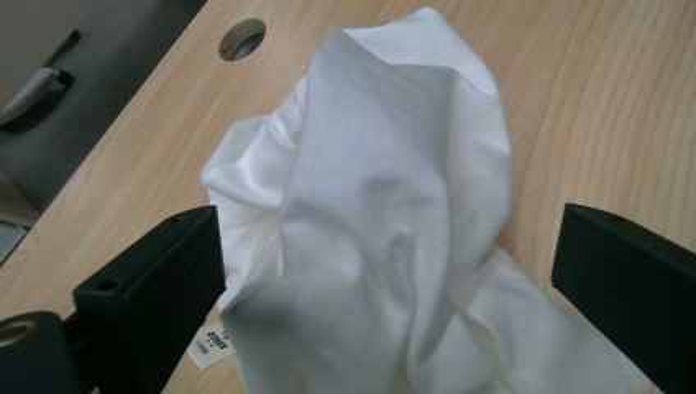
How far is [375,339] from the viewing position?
86mm

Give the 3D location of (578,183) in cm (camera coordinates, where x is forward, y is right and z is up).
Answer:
(17.8, 11.6, 0.7)

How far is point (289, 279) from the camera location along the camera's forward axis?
85 mm

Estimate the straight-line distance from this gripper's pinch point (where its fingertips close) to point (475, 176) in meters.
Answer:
0.04

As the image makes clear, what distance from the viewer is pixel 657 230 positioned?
15.9 centimetres

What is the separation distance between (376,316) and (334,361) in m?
0.01

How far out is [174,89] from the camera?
1.054 feet

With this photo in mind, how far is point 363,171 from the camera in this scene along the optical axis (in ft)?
0.28

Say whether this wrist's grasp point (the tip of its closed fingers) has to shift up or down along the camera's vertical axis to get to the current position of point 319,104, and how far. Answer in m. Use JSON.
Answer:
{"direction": "up", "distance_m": 0.032}

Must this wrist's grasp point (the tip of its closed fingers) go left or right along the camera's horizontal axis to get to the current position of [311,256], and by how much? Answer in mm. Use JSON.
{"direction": "left", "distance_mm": 19}

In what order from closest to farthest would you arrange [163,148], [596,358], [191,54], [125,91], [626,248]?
[626,248]
[596,358]
[163,148]
[191,54]
[125,91]

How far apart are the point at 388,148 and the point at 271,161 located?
0.09 metres

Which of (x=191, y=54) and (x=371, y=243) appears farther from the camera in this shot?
(x=191, y=54)

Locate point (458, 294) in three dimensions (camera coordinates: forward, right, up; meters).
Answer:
(0.108, 0.033, -0.029)

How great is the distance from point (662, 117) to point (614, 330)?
0.16 meters

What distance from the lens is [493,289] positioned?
10.8cm

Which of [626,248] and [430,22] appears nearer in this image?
[626,248]

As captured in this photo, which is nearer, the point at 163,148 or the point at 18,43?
the point at 163,148

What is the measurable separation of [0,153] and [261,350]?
2.08 m

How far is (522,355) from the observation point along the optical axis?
0.342ft

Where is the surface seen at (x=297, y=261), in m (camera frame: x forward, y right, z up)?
(0.086, -0.012, -0.016)

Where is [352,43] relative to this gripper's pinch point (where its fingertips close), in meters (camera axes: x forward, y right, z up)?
(0.010, -0.008, 0.061)

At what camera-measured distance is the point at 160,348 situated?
66mm

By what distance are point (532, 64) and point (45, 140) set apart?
189.8 centimetres

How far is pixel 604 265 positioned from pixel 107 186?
13.49 inches

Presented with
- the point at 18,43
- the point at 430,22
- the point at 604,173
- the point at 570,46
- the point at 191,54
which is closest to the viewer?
the point at 430,22

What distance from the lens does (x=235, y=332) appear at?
0.275 feet
